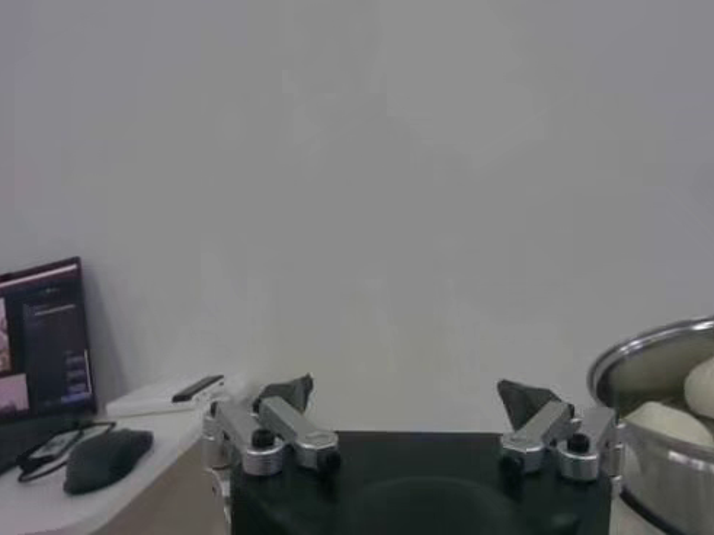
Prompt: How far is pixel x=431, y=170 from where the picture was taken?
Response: 66.8 centimeters or so.

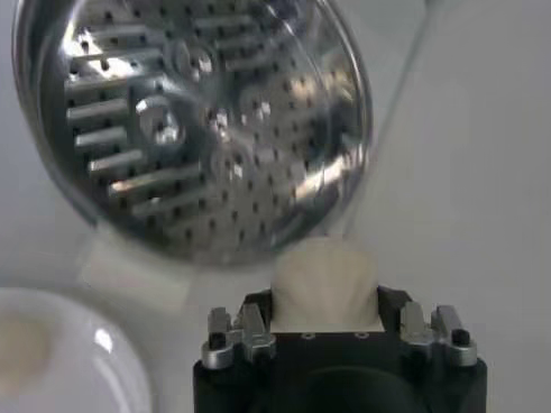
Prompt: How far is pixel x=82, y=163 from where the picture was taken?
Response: 32.6 centimeters or so.

